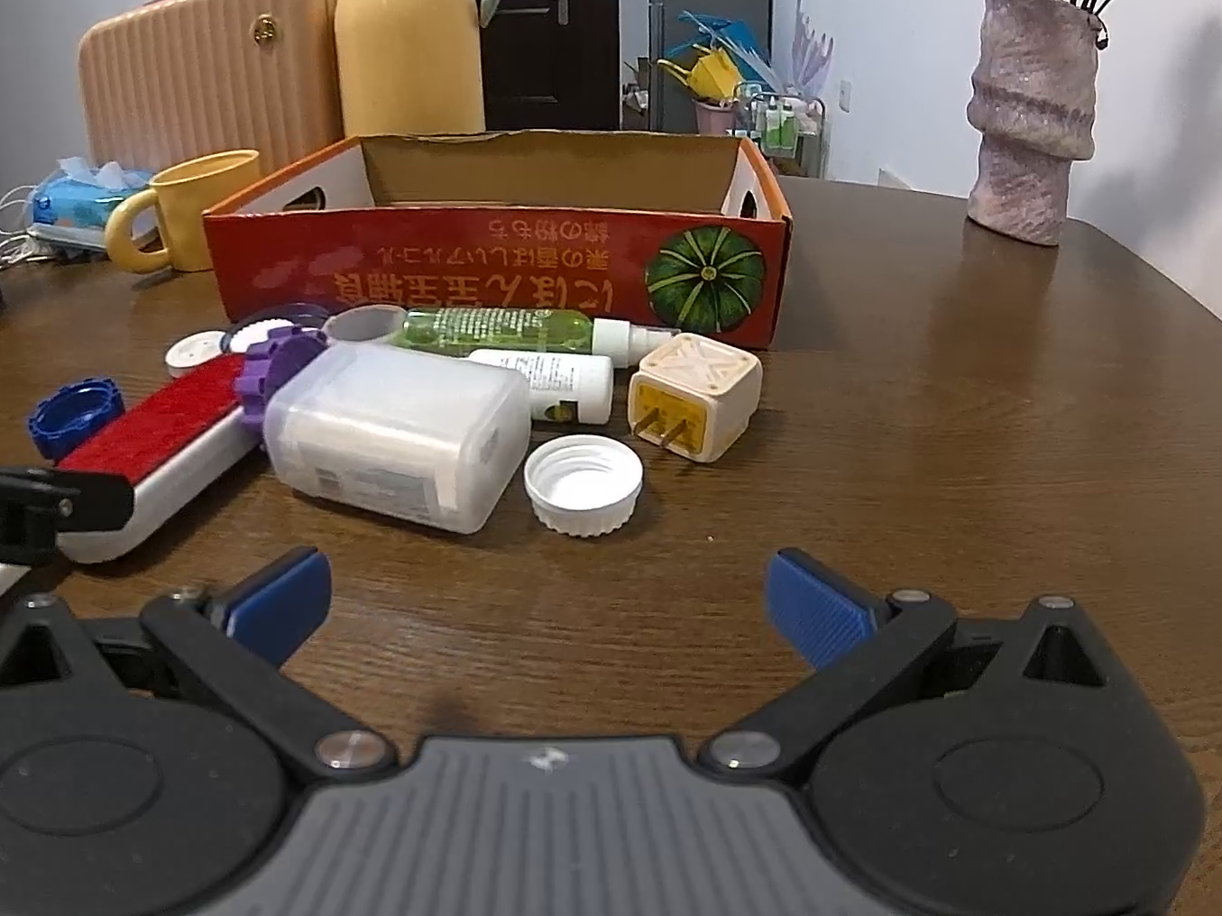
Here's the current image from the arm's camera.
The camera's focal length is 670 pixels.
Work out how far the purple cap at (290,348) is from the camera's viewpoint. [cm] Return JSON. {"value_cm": 25.2}
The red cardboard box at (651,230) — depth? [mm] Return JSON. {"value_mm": 309}
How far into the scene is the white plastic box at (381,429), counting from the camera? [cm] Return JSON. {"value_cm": 22.1}
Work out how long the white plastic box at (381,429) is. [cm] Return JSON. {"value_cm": 9.6}
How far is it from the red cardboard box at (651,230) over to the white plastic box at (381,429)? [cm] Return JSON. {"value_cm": 16.3}
